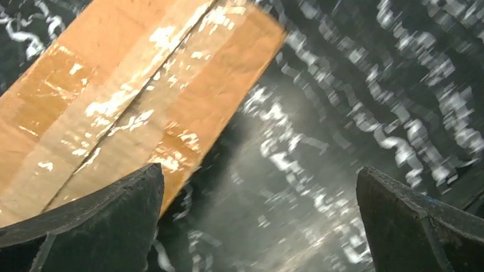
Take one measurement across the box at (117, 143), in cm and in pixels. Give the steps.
Physical size ≈ 13.3 cm
Opposite edges: (34, 64), (174, 197)
Apparent size = √((174 − 34)² + (197 − 64)²) = 193 px
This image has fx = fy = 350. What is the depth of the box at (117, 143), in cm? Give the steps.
Depth = focal length × physical size / apparent size = 350 × 13.3 / 193 = 24.1 cm
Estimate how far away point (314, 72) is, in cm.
50.9
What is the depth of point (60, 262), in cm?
7.4
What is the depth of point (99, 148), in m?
0.240
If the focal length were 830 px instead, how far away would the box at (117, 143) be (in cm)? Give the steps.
Depth = focal length × physical size / apparent size = 830 × 13.3 / 193 = 57.2 cm
